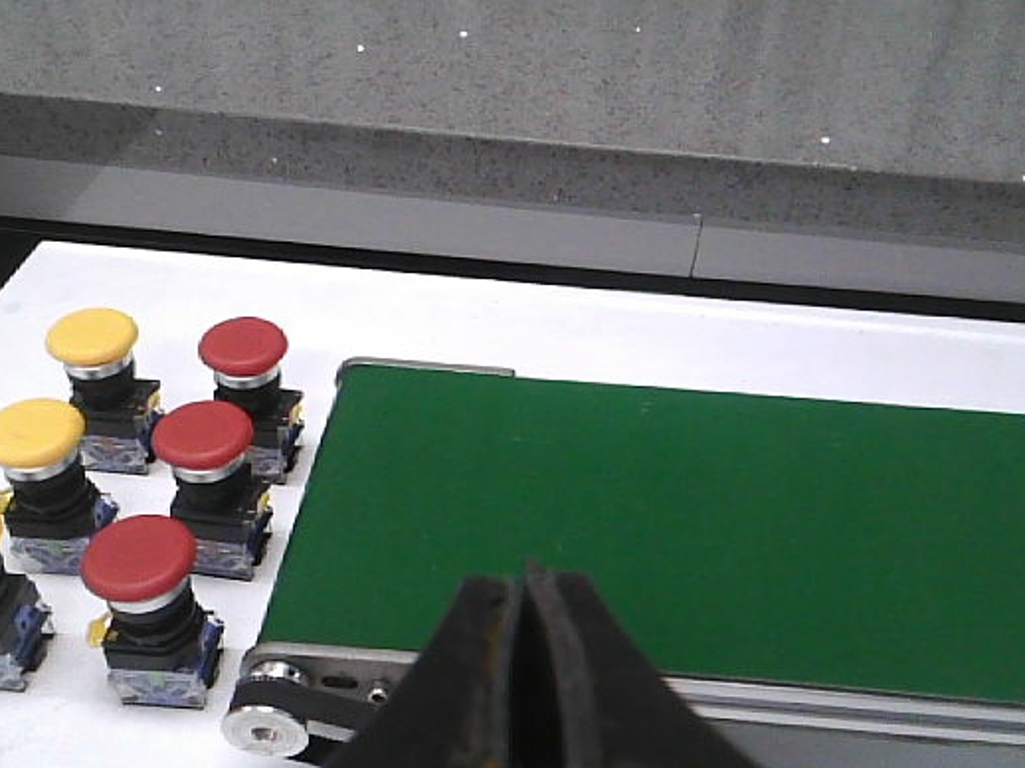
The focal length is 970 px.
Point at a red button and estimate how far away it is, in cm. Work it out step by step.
Location: (139, 557)
Edge pixels: (84, 558), (194, 558)
Apparent size = 194 - 84 = 110 px
Actual size ≈ 3.7 cm
Distance from the camera = focal length × actual size / apparent size = 970 × 3.7 / 110 = 32.6 cm
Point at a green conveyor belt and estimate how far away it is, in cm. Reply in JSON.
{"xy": [820, 543], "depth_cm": 36.7}
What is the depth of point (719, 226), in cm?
57.9
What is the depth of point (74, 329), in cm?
43.3
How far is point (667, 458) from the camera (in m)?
0.398
